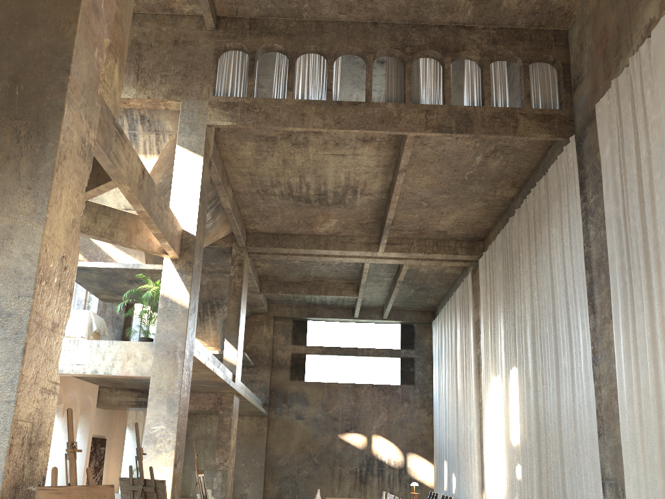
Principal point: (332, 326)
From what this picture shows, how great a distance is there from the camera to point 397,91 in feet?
42.6

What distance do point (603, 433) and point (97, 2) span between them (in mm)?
10253

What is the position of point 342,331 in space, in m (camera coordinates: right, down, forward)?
(1.02, 0.44, 57.93)

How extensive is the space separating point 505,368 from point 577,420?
4.61 metres

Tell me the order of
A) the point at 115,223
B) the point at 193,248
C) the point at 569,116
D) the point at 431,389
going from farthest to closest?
the point at 431,389
the point at 569,116
the point at 193,248
the point at 115,223

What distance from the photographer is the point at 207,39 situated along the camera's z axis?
42.1ft

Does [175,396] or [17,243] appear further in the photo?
[175,396]

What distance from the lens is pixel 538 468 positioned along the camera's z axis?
521 inches

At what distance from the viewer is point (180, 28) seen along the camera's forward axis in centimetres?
1289

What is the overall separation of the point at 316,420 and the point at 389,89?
17681 millimetres

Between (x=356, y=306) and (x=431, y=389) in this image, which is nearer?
(x=356, y=306)

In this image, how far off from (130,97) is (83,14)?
26.9ft

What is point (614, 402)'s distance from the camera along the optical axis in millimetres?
10262

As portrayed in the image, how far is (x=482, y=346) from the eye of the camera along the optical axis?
1867 centimetres

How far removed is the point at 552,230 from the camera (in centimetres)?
1304

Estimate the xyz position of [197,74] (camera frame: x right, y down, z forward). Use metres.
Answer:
(-2.98, -5.58, 12.62)

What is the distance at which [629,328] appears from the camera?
960 centimetres

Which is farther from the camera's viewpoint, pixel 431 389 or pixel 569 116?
pixel 431 389

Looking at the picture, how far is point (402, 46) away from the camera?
42.2 ft

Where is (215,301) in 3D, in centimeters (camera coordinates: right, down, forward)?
(-495, -105, 2412)

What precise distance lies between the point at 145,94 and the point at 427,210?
28.5 feet

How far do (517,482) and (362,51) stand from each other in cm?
1114

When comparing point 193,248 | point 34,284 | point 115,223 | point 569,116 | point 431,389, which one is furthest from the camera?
point 431,389
